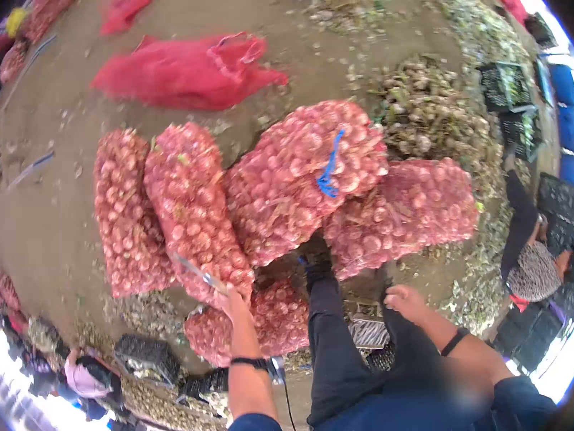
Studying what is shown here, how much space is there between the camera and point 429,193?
67.1 centimetres

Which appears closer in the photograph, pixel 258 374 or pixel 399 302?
pixel 258 374

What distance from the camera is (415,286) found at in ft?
3.808

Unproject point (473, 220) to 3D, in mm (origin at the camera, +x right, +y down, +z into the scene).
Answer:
(836, 27, 724)

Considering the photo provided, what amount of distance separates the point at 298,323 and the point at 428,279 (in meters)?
0.902

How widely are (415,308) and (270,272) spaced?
0.738m

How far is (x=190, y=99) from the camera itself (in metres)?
0.733

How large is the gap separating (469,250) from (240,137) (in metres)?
1.617

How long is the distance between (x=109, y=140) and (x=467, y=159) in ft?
4.882

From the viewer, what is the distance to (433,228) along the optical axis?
28.55 inches

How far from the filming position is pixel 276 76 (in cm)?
76.1

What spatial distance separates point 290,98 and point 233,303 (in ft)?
2.509

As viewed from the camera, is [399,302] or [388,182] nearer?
[399,302]

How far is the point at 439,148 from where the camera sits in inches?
29.69

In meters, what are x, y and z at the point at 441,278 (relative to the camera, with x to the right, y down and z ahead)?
(1.057, 0.434, 1.197)

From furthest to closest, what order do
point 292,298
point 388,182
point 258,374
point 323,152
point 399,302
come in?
point 292,298 → point 388,182 → point 323,152 → point 399,302 → point 258,374

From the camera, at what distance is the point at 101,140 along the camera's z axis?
0.602 m

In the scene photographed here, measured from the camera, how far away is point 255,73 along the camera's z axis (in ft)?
2.444

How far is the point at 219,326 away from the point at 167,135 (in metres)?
0.867

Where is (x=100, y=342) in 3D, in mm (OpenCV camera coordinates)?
(-1546, 1079, 1110)

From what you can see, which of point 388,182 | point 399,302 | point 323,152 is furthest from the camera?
point 388,182

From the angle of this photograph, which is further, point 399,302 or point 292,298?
point 292,298

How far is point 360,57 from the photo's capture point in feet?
2.475
